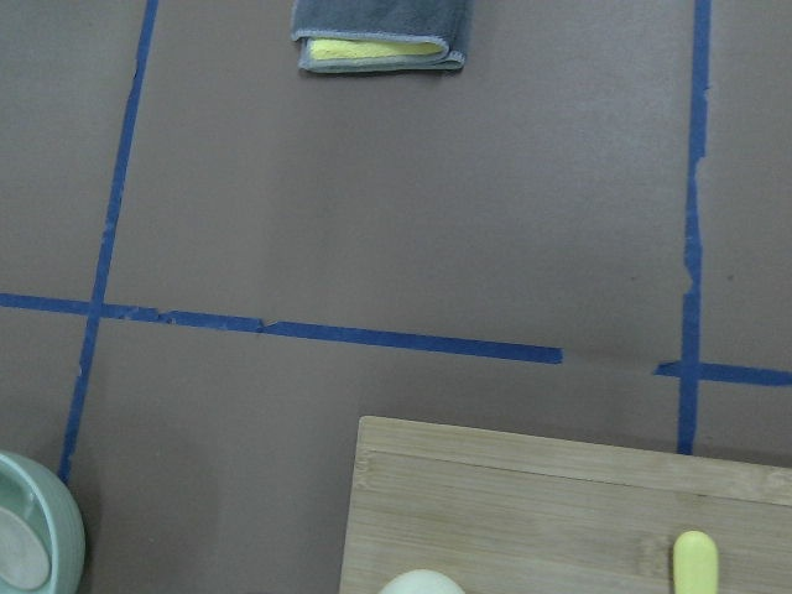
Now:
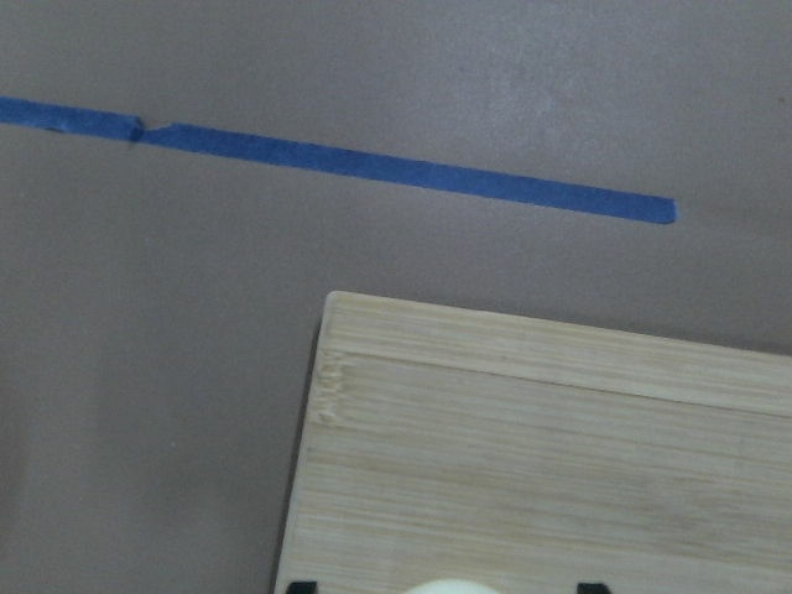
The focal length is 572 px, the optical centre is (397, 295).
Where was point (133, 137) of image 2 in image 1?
[259, 330]
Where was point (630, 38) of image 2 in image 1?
[535, 246]
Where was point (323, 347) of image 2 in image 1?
[358, 447]
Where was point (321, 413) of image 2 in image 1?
[358, 483]
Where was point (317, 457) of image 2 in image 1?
[357, 505]
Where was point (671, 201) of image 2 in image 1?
[560, 349]
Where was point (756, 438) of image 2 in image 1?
[597, 496]
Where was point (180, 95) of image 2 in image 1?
[281, 305]
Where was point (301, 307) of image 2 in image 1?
[349, 421]
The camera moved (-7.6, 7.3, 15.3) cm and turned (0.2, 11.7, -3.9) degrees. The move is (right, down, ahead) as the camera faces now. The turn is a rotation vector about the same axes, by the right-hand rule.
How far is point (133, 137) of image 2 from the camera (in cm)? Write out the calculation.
Match in image 1: (259, 330)
Lens distortion: small
Without the rotation = (259, 330) rotated by (-0.2, -11.7, 3.9) degrees = (125, 320)
Shift in y = 320 - 137 = 183 px
Pixels from centre = 320 - 295 = 25 px
Depth = (focal length × move down - pixels from centre × move ahead) / shift = (572 × 7.3 - 25 × 15.3) / 183 = (4175.6 - 382.5) / 183 = 3793.1 / 183 = 20.7 cm
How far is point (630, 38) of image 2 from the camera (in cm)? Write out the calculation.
Match in image 1: (535, 246)
Lens distortion: small
Without the rotation = (535, 246) rotated by (-0.2, -11.7, 3.9) degrees = (419, 255)
Shift in y = 255 - 38 = 217 px
Pixels from centre = 255 - 295 = -40 px
Depth = (focal length × move down - pixels from centre × move ahead) / shift = (572 × 7.3 - (-40) × 15.3) / 217 = (4175.6 - (-612)) / 217 = 4787.6 / 217 = 22.1 cm
